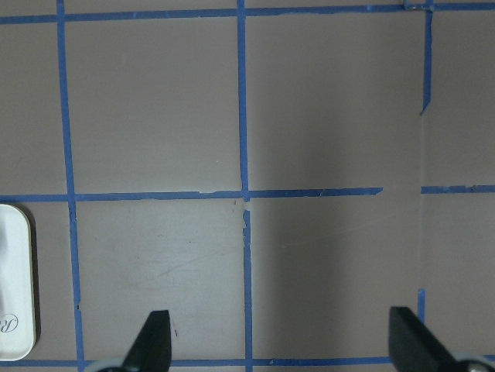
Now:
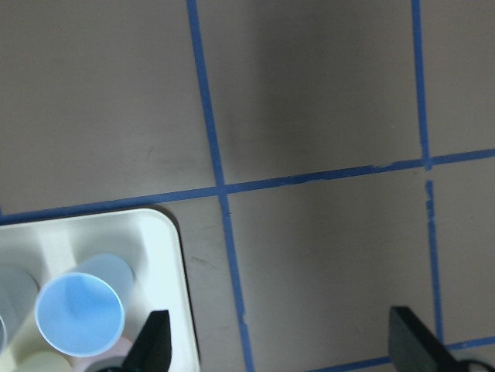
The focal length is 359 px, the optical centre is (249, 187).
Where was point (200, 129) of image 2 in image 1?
[58, 147]
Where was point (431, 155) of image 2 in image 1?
[249, 189]
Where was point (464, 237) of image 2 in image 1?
[277, 263]
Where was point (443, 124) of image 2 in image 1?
[260, 164]
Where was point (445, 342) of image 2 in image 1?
[257, 357]
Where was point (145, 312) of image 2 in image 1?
[1, 289]
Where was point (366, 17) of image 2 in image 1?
[198, 72]
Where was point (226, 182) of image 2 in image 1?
[75, 192]
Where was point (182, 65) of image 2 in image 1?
[48, 96]
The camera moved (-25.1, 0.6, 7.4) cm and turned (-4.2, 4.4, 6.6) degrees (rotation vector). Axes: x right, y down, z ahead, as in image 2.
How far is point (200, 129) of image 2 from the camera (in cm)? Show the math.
Same point in image 1: (58, 147)
Lens distortion: small
Corrected for the turn = (58, 147) rotated by (4.2, -4.4, -6.6) degrees = (14, 143)
Shift in x = 14 − 200 = -186 px
Pixels from centre = 14 − 249 = -235 px
Depth = (focal length × move right − pixels from centre × move ahead) ÷ shift = (359 × (-25.1) − (-235) × 7.4) ÷ (-186) = (-9010.9 − (-1739)) ÷ (-186) = -7271.9 ÷ (-186) = 39.1 cm
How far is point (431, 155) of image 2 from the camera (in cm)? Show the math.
Same point in image 1: (249, 189)
Lens distortion: small
Corrected for the turn = (249, 189) rotated by (4.2, -4.4, -6.6) degrees = (220, 164)
Shift in x = 220 − 431 = -211 px
Pixels from centre = 220 − 249 = -29 px
Depth = (focal length × move right − pixels from centre × move ahead) ÷ shift = (359 × (-25.1) − (-29) × 7.4) ÷ (-211) = (-9010.9 − (-214.6)) ÷ (-211) = -8796.3 ÷ (-211) = 41.7 cm
